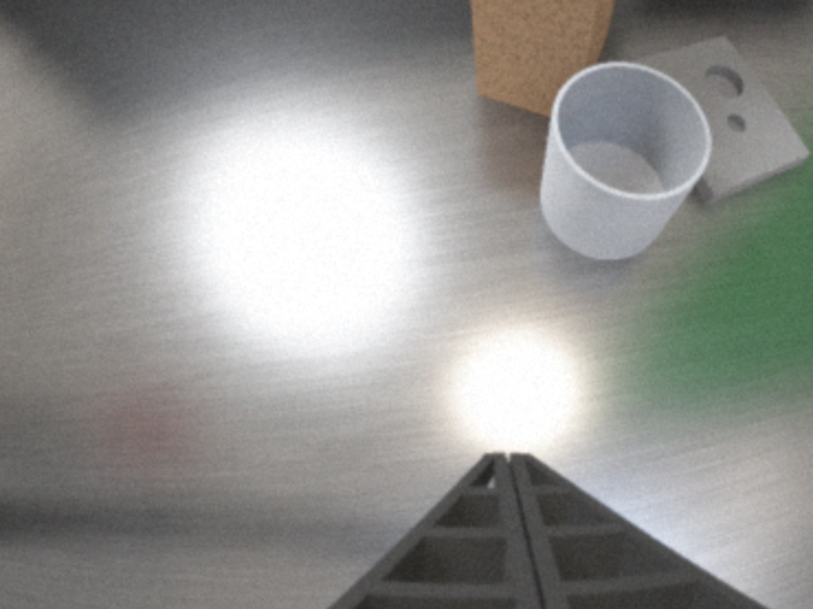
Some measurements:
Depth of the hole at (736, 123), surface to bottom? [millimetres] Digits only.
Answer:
6
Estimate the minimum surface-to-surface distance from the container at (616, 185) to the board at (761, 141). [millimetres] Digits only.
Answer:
16
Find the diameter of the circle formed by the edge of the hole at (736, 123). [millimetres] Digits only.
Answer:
11
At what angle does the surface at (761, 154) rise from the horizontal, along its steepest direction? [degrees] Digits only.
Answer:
0
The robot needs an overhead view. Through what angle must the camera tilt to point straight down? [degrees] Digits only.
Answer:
18
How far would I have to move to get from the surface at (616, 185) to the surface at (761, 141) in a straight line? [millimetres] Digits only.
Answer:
82
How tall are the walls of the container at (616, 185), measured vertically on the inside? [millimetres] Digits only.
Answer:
55
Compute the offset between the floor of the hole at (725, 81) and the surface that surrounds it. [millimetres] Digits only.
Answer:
9
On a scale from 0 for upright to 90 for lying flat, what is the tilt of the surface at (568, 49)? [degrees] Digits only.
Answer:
0
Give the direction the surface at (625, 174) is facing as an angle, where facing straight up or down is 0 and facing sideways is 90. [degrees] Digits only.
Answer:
0
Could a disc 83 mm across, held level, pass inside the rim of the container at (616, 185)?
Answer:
no
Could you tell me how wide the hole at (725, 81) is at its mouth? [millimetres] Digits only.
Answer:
22
